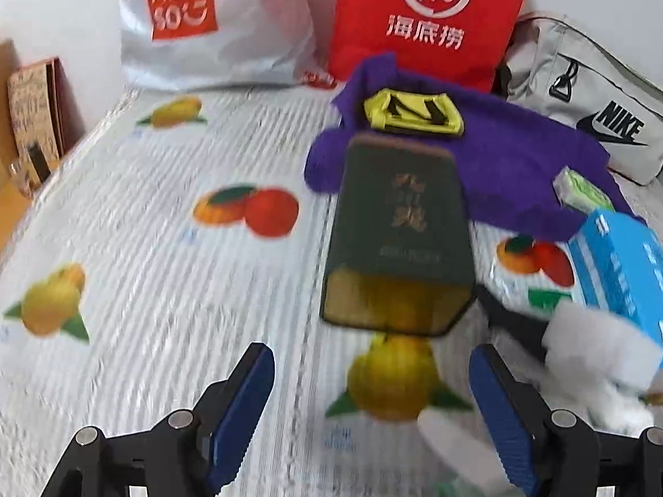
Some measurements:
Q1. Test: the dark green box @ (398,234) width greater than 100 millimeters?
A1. no

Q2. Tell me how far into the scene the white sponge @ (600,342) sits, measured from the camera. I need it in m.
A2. 0.15 meters from the camera.

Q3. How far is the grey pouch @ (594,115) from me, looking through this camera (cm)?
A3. About 39 centimeters.

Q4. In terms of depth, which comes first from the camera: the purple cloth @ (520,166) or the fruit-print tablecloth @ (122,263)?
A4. I'd say the fruit-print tablecloth.

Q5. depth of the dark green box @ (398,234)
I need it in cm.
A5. I'd estimate 18 centimeters.

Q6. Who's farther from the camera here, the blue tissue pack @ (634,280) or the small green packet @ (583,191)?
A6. Probably the small green packet.

